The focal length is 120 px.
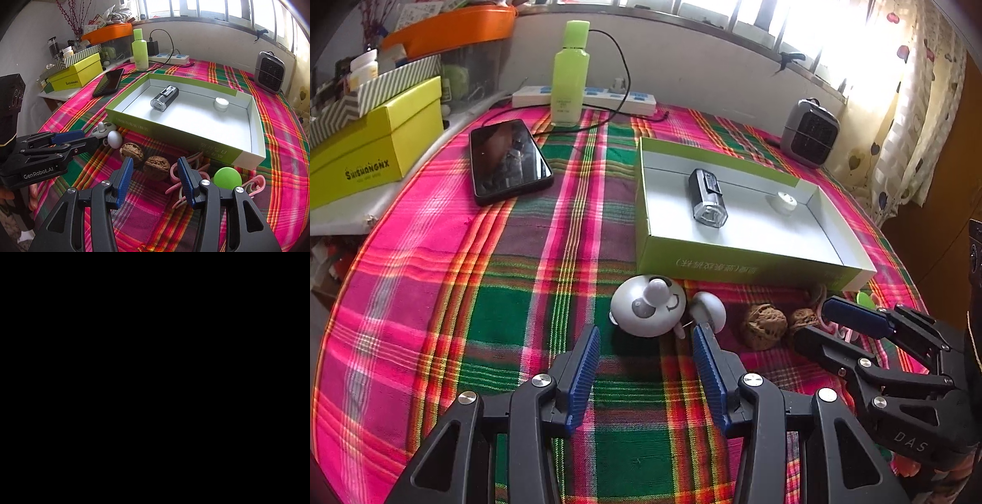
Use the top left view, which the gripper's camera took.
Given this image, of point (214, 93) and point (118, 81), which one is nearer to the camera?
point (214, 93)

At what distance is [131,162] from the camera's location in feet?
0.365

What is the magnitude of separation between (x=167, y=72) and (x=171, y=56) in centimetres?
14.2

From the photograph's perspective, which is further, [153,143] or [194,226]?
[153,143]

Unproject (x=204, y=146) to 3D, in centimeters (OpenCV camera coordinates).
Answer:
(5.9, 1.9, 12.9)

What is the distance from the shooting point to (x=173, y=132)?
0.459ft

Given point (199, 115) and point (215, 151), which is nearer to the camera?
point (215, 151)

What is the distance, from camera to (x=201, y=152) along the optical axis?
0.436ft

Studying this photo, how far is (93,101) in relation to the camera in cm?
27.6

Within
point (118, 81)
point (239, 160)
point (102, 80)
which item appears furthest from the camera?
point (102, 80)

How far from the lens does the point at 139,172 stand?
0.465 feet

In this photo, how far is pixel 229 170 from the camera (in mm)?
98

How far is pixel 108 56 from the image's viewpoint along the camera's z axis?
0.495 meters

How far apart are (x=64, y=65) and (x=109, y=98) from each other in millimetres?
260

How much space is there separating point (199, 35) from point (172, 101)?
479 mm

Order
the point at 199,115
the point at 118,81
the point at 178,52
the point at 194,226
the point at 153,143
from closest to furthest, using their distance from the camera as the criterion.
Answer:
the point at 194,226 < the point at 153,143 < the point at 199,115 < the point at 118,81 < the point at 178,52

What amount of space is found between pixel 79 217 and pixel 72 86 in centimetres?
49.3

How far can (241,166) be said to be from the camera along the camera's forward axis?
0.394 feet

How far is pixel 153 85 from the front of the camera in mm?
278

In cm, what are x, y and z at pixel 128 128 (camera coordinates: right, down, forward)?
(-4.0, -0.3, 18.7)

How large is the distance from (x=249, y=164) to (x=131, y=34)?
0.725 meters

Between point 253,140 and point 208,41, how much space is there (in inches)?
21.00

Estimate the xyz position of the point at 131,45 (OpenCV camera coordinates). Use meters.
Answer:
(-0.134, -0.494, 0.559)
